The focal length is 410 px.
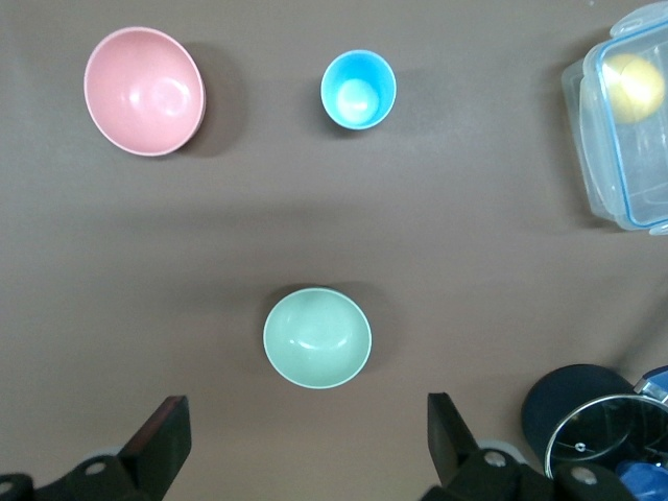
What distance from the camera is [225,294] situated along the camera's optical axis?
55.1 centimetres

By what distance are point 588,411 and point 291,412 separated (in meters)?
0.392

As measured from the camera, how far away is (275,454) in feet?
1.974

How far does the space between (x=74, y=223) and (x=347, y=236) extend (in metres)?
0.366

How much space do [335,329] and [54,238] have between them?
0.401m

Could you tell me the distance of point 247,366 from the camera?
0.573 metres

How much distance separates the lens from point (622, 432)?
530 mm

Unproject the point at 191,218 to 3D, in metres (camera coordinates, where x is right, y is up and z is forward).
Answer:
(-0.190, 0.044, 0.529)

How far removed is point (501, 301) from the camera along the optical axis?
0.535 m

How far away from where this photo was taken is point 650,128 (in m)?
0.429

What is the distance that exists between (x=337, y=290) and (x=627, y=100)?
389 millimetres

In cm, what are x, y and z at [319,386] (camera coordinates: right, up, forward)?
(-2.1, -17.3, 52.0)

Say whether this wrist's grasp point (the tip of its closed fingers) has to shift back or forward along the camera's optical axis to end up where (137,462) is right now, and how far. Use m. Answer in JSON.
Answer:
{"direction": "back", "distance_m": 0.051}

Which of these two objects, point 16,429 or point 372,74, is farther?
point 16,429

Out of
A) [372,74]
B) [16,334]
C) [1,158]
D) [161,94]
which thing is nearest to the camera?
[372,74]

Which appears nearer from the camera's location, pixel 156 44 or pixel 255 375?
pixel 156 44

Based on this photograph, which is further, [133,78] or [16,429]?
[16,429]

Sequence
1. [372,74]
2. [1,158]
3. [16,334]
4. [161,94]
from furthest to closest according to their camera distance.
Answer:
[16,334], [1,158], [161,94], [372,74]

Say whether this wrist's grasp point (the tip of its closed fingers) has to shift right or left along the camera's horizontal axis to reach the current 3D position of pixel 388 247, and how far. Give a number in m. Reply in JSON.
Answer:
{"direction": "right", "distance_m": 0.079}

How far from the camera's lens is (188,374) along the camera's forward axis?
1.900 feet

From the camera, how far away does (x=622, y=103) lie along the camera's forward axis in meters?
0.417

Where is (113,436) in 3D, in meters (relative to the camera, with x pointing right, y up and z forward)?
(-0.338, -0.280, 0.606)

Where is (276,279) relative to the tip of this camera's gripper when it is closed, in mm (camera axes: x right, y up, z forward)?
(-70, 23, 380)

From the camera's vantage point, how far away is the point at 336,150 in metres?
0.503

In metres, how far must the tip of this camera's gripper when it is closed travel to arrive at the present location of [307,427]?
0.471

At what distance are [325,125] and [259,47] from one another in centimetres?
12.0

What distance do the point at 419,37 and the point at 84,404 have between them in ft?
2.248
